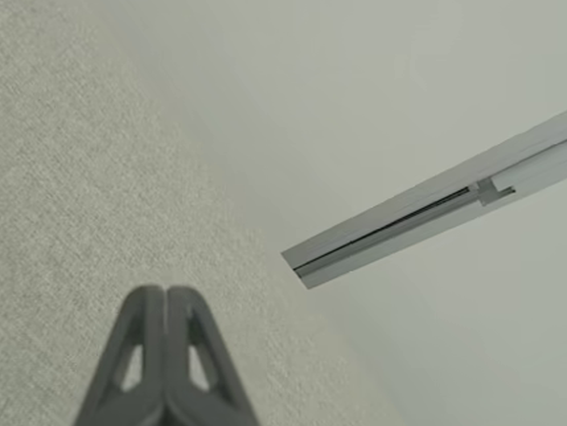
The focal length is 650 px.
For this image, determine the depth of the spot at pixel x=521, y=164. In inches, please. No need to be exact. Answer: roughly 29 inches
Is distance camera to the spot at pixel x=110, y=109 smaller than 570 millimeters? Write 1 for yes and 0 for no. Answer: 1
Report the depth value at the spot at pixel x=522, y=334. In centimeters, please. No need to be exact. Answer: roughly 83 centimeters
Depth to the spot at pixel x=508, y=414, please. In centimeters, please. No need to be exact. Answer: roughly 88 centimeters
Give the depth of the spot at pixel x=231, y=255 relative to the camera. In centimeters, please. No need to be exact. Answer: roughly 37 centimeters
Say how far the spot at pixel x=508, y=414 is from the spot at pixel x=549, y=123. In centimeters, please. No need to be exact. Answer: roughly 40 centimeters
